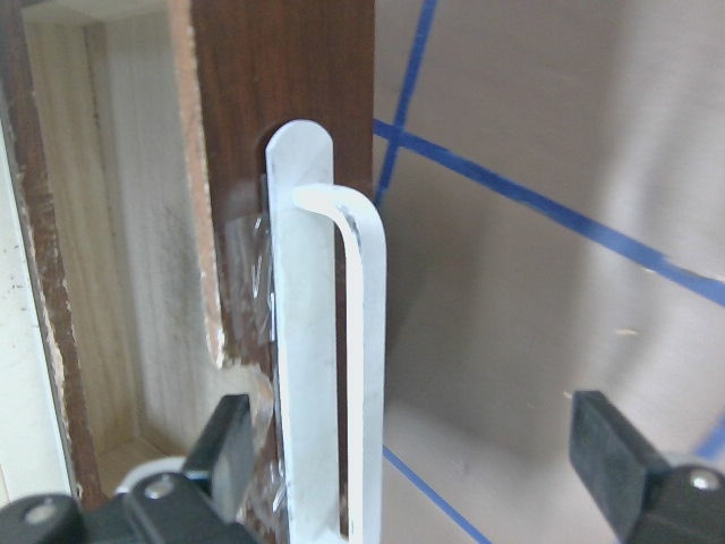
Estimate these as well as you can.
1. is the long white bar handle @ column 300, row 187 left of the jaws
yes
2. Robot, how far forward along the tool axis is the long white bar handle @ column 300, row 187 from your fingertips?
around 2.6 cm
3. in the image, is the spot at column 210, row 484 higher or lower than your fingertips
lower
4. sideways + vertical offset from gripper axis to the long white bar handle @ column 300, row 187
3.5 cm left, 6.1 cm up
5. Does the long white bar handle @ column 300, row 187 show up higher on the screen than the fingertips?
yes
